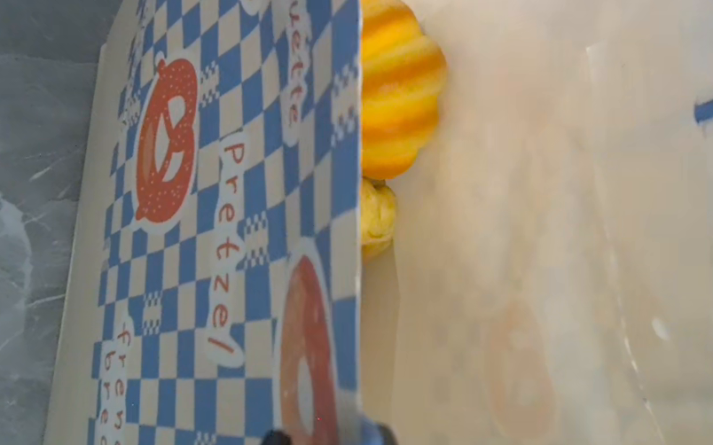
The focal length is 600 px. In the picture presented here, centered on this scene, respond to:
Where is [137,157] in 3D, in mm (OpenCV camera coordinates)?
(-71, -20, 187)

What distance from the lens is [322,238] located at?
0.301 feet

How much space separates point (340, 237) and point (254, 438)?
46mm

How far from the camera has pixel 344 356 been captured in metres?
0.085

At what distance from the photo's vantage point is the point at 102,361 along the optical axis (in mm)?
211

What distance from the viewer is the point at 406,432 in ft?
0.936

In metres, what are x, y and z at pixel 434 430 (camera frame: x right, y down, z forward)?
(0.032, 0.081, 0.271)

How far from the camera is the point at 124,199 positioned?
196mm

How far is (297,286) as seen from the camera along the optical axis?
100mm

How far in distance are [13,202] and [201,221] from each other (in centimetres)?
22.2

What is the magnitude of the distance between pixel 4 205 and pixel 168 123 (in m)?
0.193

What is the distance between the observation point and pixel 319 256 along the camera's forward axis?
92mm

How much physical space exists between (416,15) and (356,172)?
0.692 ft

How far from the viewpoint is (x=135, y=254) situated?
183mm

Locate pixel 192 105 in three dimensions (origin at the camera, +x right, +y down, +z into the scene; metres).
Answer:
(-0.043, -0.029, 0.149)

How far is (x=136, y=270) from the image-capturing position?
182mm

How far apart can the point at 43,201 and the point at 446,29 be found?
0.750ft
